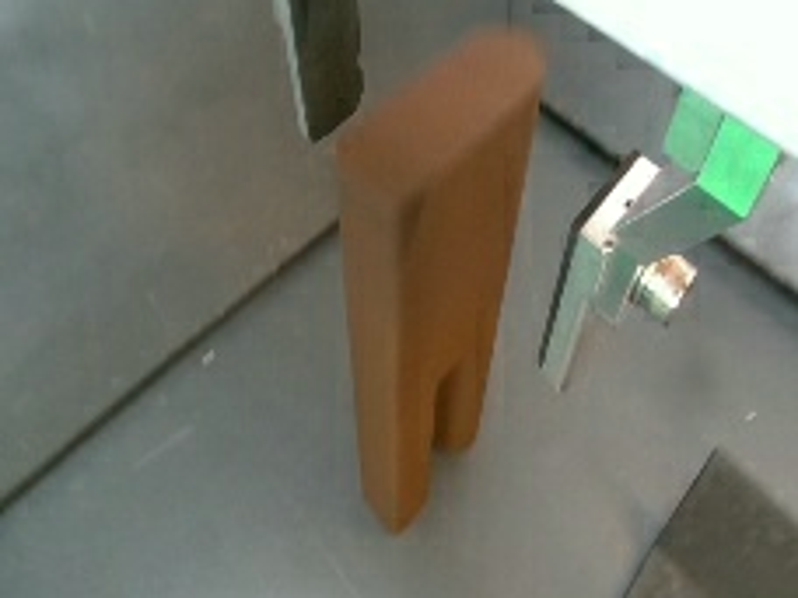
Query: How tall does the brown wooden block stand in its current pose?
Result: I'd say 0.150 m.
